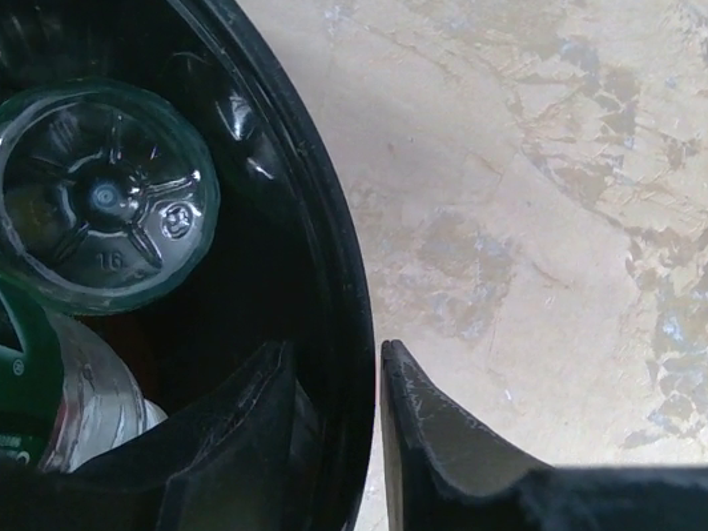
camera-to-point at column 410, row 313 minus camera-to-point at column 411, row 426? Answer in a sentence.
That's about 308 mm.

What's the range from the camera to the point at column 342, row 397? Tell me briefly.
135 mm.

When you look at this photo, can you tell me which of the two, the point at column 443, row 301 or the point at column 269, row 470, is positioned farther away from the camera that took it? Tell me briefly.
the point at column 443, row 301

Report the point-to-point distance between the point at column 410, row 313 and the point at column 466, row 342. Tell me briefly.
Roughly 47 mm in a straight line.

depth of the point at column 466, row 342
Tell me briefly.
Looks like 406 mm.

